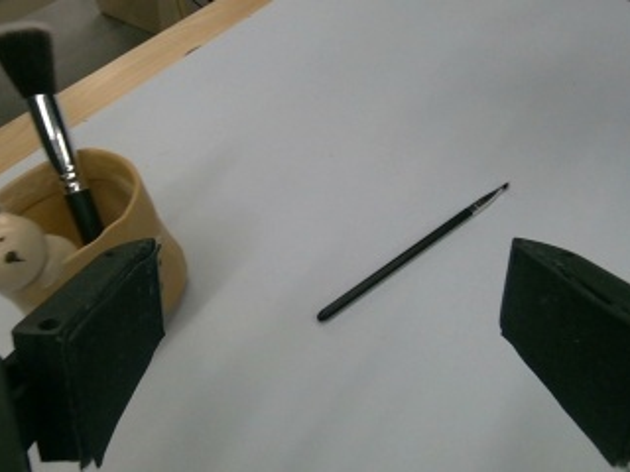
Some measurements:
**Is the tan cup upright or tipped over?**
Upright

**Depth to pixel (585,148), please. Report lengths in cm. Answer in a sentence.**
The camera is separated from pixel (585,148) by 29.0 centimeters.

**Please verify whether the lens is less than 30 centimeters from the black-bristled makeup brush @ (48,109). (yes/no)**
Yes

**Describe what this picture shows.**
A thin black brush lies on a pale surface between two dark gripper fingers, with a tan cup holding a larger brush on the left.

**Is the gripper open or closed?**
The gripper is open.

**Please determine whether pixel (518,174) is closer to the camera than pixel (558,372). (yes/no)**
No

**Could you tell me how far apart pixel (48,229) and the black-bristled makeup brush @ (48,109) really are? Report lengths in cm. Answer in a sentence.**
The real-world distance between pixel (48,229) and the black-bristled makeup brush @ (48,109) is approximately 5.7 centimeters.

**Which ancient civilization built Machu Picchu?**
The Inca

